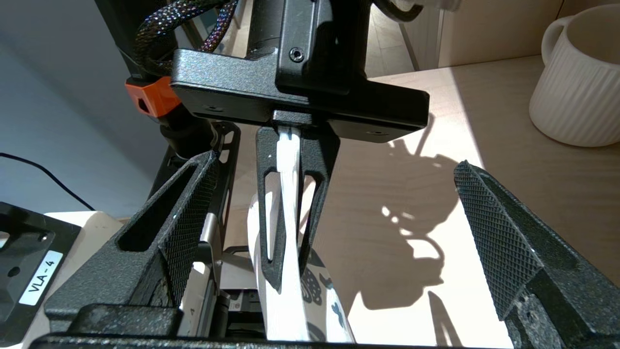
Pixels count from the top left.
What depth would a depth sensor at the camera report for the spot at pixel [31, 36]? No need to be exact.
Roughly 753 millimeters.
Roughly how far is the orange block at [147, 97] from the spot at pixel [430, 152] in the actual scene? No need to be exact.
Roughly 411 millimeters.
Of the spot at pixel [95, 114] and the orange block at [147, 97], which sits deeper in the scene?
The spot at pixel [95, 114].
